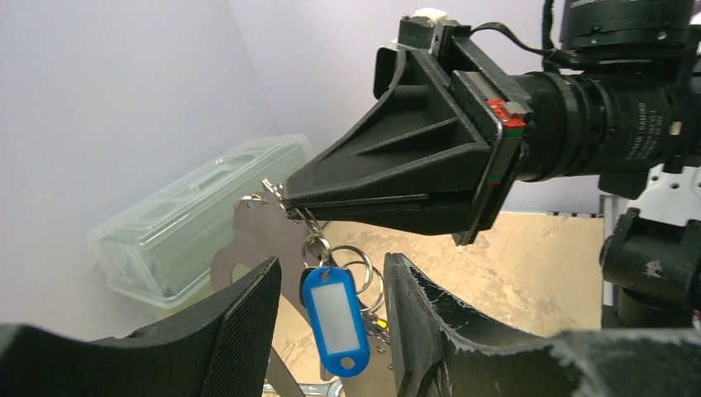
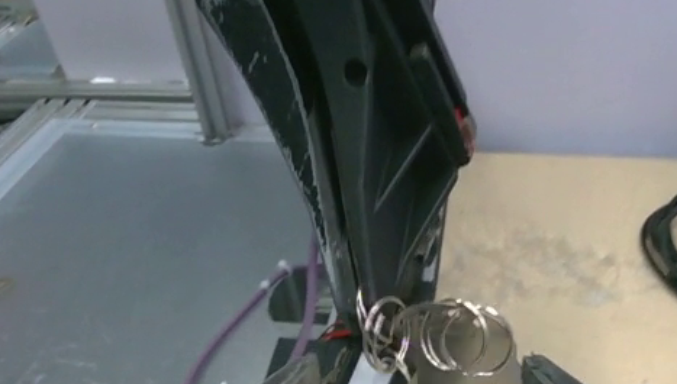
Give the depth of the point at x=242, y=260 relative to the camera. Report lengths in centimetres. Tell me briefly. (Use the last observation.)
The camera depth at the point at x=242, y=260 is 64.9 cm.
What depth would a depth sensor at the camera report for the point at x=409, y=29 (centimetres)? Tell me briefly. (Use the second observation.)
The point at x=409, y=29 is at a depth of 23.5 cm.
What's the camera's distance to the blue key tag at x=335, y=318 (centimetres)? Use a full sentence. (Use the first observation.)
The range from the camera to the blue key tag at x=335, y=318 is 13.3 cm.
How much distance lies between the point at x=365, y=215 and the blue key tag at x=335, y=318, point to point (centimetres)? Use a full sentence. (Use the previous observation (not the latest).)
The point at x=365, y=215 and the blue key tag at x=335, y=318 are 4.2 cm apart.
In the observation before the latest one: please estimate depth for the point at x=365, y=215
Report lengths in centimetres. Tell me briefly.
The camera depth at the point at x=365, y=215 is 14.6 cm.
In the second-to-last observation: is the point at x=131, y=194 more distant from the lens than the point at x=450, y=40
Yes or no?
yes
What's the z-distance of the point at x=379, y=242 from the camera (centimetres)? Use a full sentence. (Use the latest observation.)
Seen from the camera, the point at x=379, y=242 lies at a depth of 20.7 cm.
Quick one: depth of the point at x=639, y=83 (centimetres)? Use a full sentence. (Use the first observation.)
Measured from the camera, the point at x=639, y=83 is 17.9 cm away.
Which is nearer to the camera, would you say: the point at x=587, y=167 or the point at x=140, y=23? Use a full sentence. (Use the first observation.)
Between the point at x=587, y=167 and the point at x=140, y=23, the one that comes first in depth is the point at x=587, y=167.
